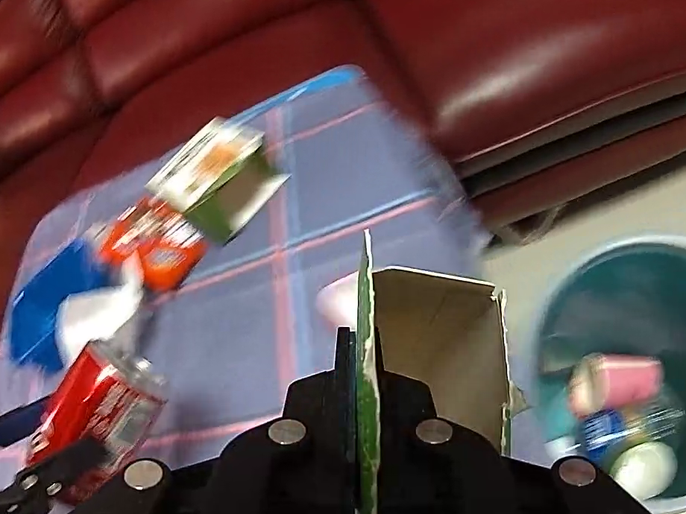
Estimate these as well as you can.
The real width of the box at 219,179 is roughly 4.2 inches.
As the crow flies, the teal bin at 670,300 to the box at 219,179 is 17.3 inches.
